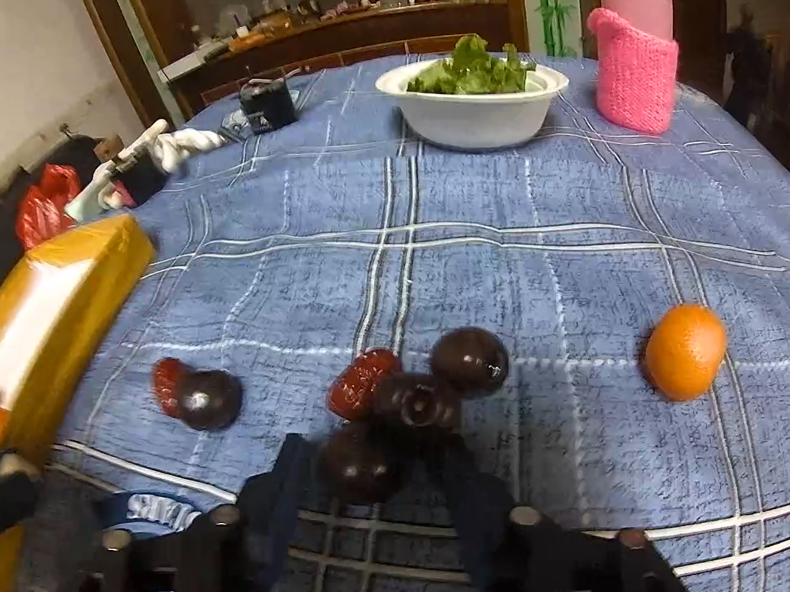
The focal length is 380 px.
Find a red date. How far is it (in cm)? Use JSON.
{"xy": [361, 384], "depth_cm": 13.1}
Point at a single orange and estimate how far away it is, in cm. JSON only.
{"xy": [685, 351], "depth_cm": 9.4}
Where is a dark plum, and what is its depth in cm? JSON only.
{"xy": [361, 469], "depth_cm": 10.7}
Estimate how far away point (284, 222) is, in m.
0.230
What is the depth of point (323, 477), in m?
0.113
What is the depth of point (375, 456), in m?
0.108
